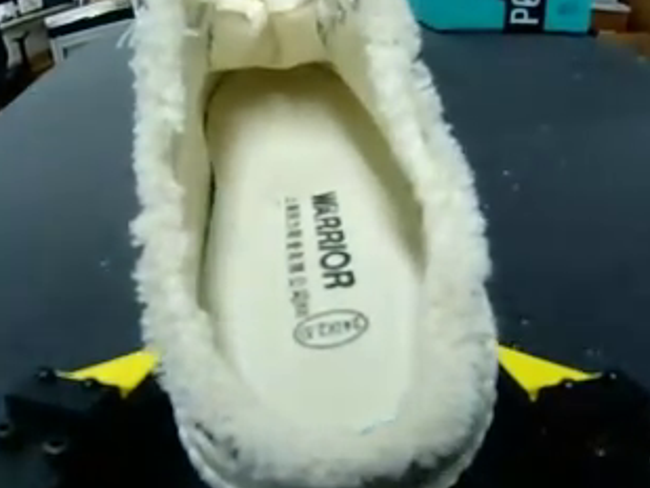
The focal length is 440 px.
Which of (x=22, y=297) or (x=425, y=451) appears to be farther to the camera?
(x=22, y=297)

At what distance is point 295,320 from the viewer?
0.102m

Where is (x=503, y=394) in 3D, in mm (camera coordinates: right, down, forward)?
(38, 33, 86)

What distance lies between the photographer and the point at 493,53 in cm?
35.9

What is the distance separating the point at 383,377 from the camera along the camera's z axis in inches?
3.40

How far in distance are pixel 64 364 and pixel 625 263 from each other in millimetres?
199

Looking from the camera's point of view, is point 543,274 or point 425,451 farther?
point 543,274

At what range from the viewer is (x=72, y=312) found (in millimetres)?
139

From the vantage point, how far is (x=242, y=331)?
10.0 cm

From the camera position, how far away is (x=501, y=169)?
197mm

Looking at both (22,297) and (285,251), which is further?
(22,297)

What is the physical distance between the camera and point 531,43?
401mm

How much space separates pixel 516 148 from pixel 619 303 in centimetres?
11.3

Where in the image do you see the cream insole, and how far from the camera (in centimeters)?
(295, 259), 11.8 centimeters

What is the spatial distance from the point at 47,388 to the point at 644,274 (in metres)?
0.184

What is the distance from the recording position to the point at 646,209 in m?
0.162

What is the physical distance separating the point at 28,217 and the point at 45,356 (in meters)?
0.103

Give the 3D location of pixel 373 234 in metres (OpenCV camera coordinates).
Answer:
(0.013, -0.003, 0.121)
